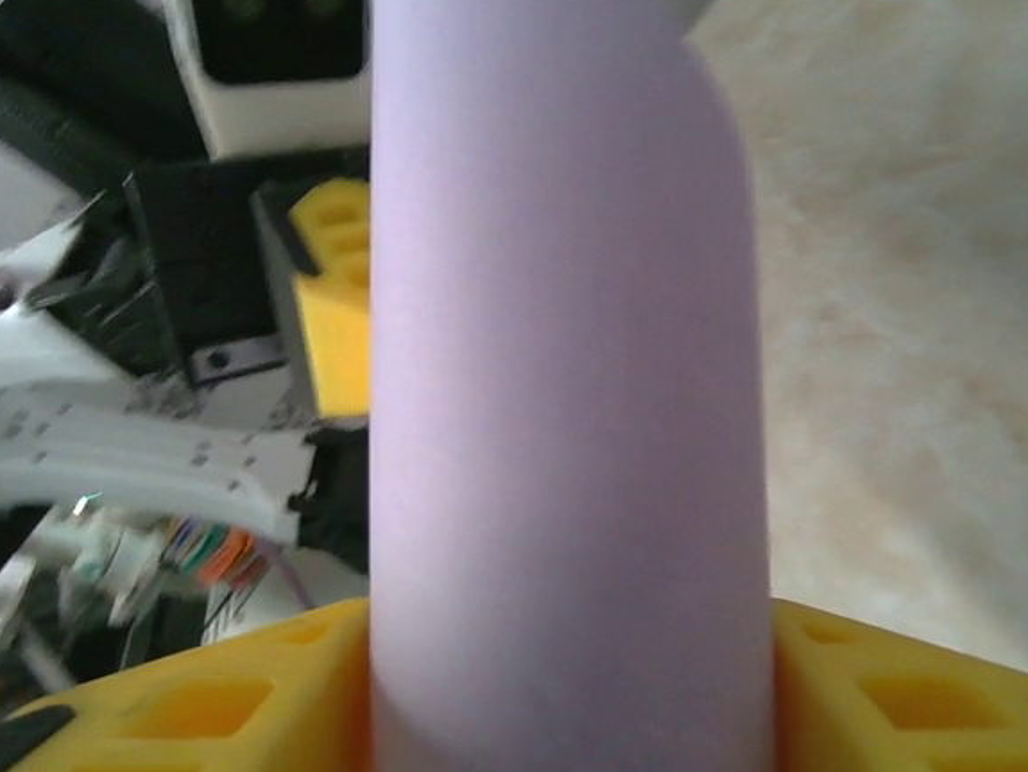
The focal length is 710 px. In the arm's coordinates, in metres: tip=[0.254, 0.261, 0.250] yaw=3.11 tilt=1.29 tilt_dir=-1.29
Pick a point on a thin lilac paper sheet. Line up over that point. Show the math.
Thin lilac paper sheet: pixel (572, 583)
Spot straight below the gripper: (567, 633)
Gap right in the picture ≈ 0.022 m
Gap up in the picture ≈ -0.005 m (measured in the arm's xy plane; from this camera angle, the point appears above the landing spot)
Picture right, in the arm's axes = (cos(yaw), sin(yaw)) = (cos(3.11), sin(3.11)) = (-1.000, 0.032)
Picture up, in the arm's axes = (-sin(yaw), cos(yaw)) = (-0.032, -1.000)
Move = gap right × picture right + gap up × picture up = 0.022 × (-1.000, 0.032) + (-0.005) × (-0.032, -1.000) = (-0.022, 0.006) m
Goal = tip + move = (0.254, 0.261) + (-0.022, 0.006) = (0.232, 0.267) m
Length of the move = √((-0.022)² + 0.006²) = 0.023 m
Lined up already (within 0.02 m)? 0.023 ≥ 0.02, so no
